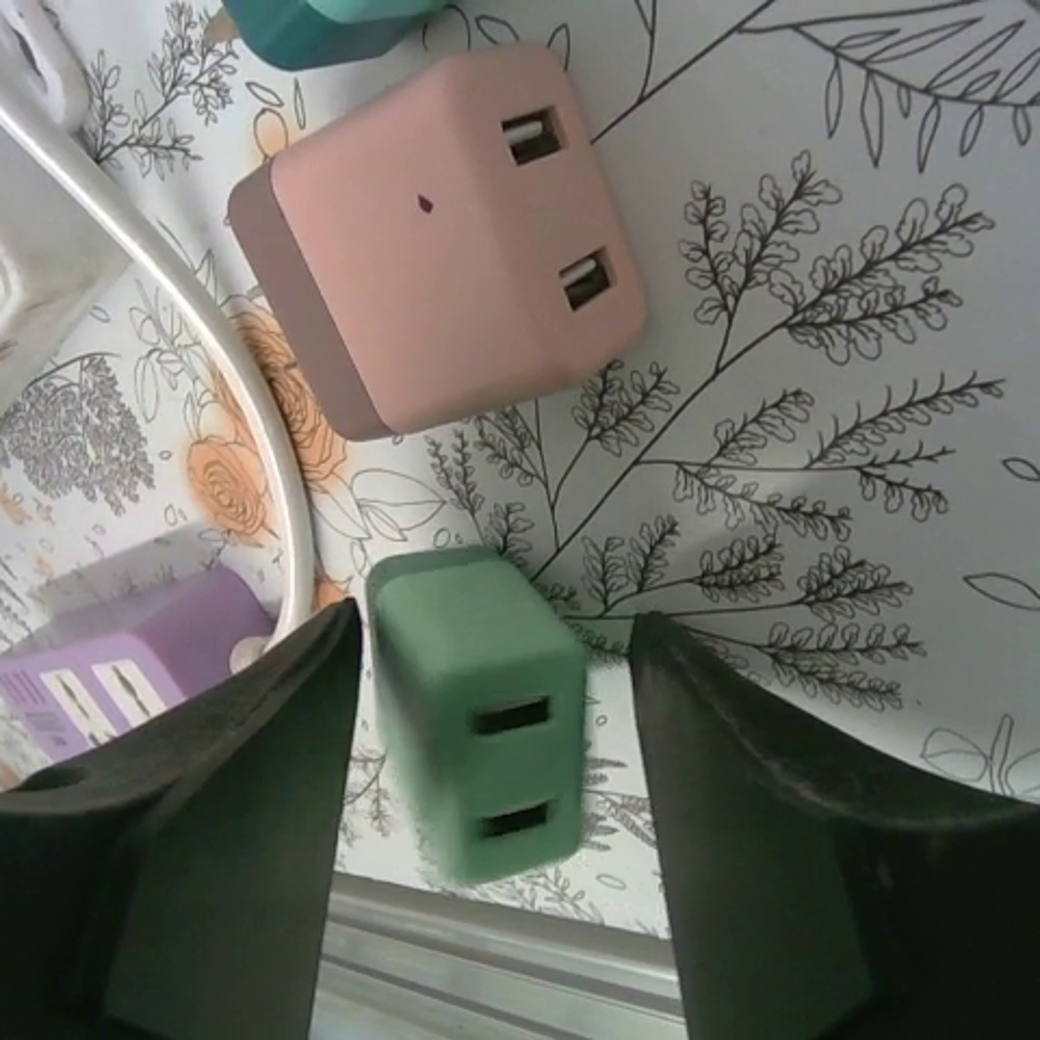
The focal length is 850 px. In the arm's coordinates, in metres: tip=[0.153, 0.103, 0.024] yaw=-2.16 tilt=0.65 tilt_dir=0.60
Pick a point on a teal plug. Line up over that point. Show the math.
Teal plug: pixel (482, 670)
Where the gripper would land: (497, 626)
Gap right in the picture: about 0.010 m
Gap up in the picture: about 0.010 m, ignoring height (the point only appears below the landing spot because of the viewpoint)
Picture right, in the arm's axes = (cos(yaw), sin(yaw)) = (cos(-2.16), sin(-2.16)) = (-0.556, -0.831)
Picture up, in the arm's axes = (-sin(yaw), cos(yaw)) = (0.831, -0.556)
Move = gap right * picture right + gap up * picture up = 0.010 * (-0.556, -0.831) + 0.010 * (0.831, -0.556) = (0.003, -0.014) m
Goal = tip + move = (0.153, 0.103) + (0.003, -0.014) = (0.156, 0.089) m
Distance to move = sqrt(0.003^2 + (-0.014)^2) = 0.014 m
Lined up before moving (within 0.02 m)? 0.014 < 0.02, so yes
